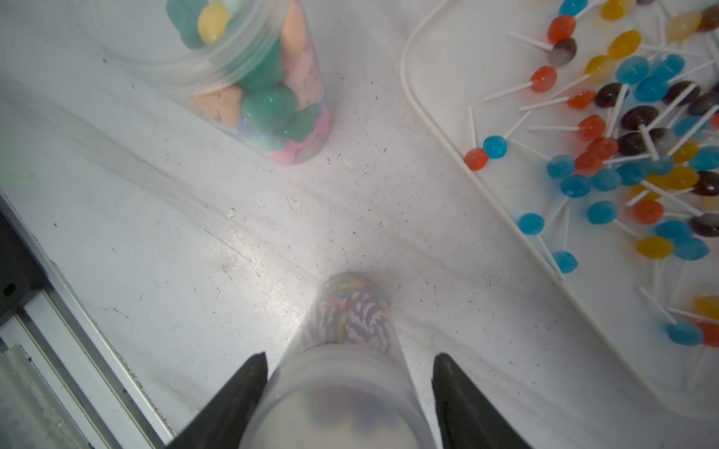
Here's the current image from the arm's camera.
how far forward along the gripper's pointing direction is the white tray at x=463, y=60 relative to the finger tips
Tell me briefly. 13.9 centimeters forward.
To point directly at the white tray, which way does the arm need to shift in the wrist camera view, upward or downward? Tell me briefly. Up, in its own frame.
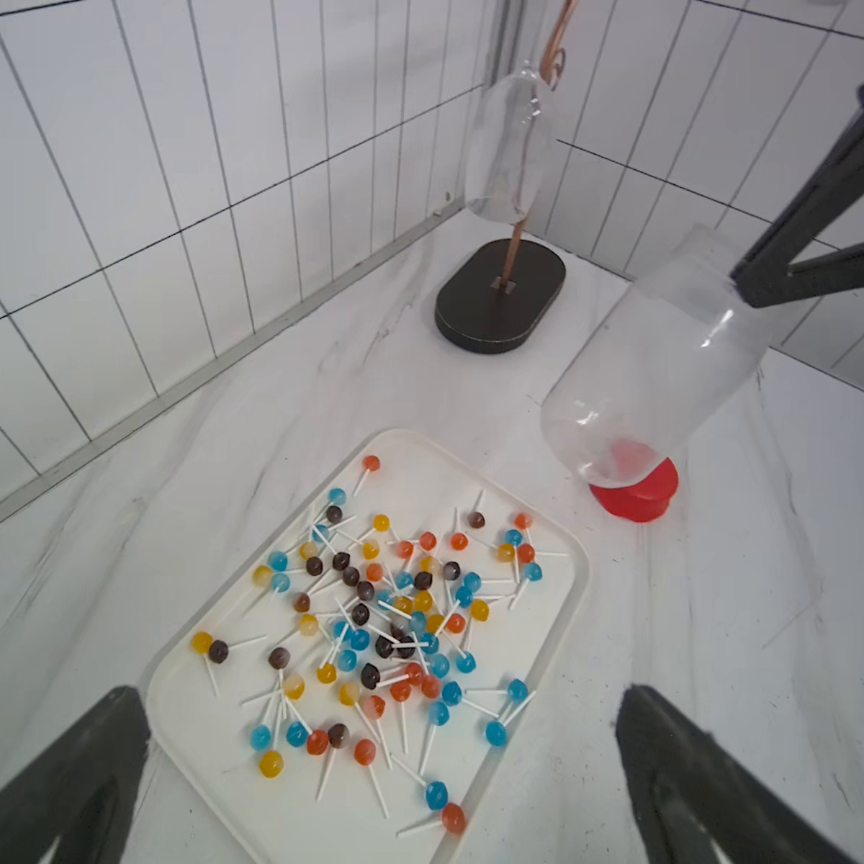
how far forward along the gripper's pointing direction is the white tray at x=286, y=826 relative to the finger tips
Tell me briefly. 10.1 centimeters forward.
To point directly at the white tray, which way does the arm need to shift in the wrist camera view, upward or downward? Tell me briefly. Down, in its own frame.
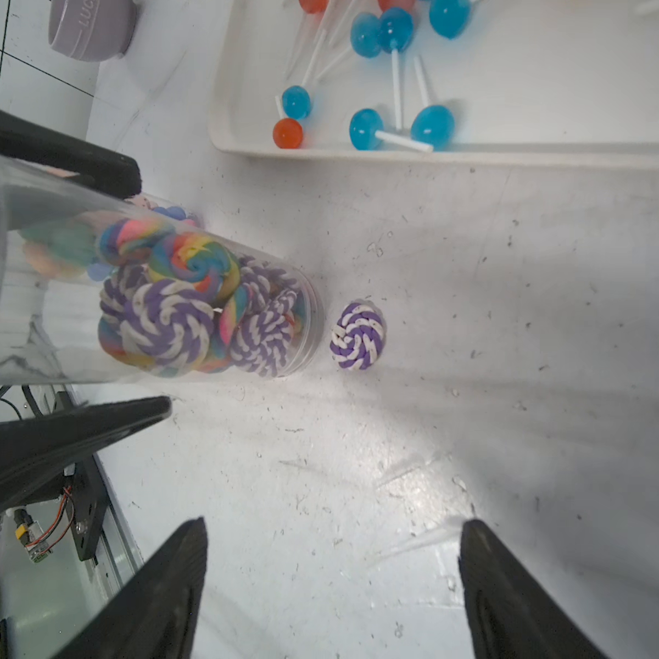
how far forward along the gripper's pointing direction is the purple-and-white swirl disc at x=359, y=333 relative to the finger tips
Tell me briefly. 7.4 centimeters forward.
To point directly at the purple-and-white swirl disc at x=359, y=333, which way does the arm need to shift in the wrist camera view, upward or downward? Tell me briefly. Up, in its own frame.
